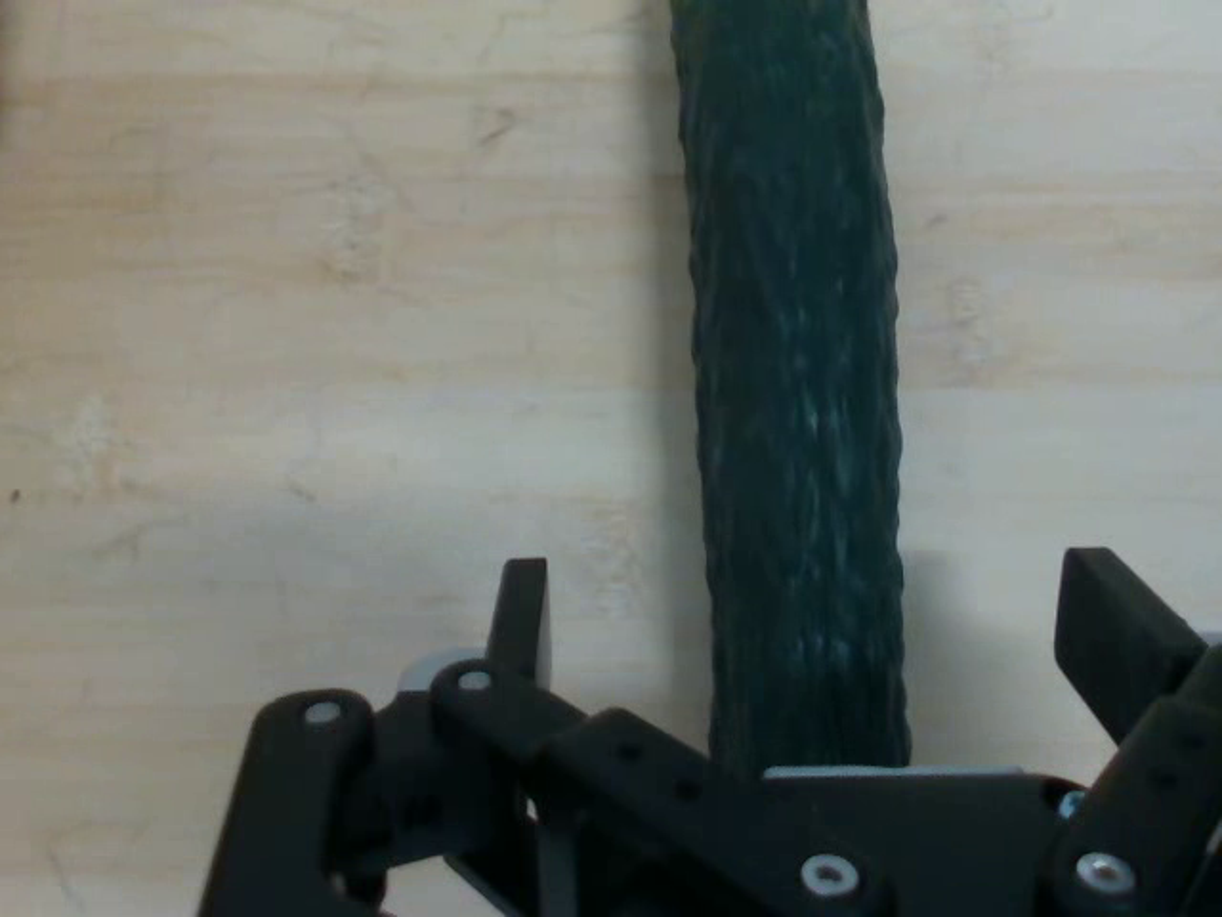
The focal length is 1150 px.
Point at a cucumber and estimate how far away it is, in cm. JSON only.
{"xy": [800, 423], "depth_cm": 19.9}
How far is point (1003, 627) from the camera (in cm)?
22.8
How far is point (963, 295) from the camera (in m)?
0.243
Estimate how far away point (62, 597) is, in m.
0.232
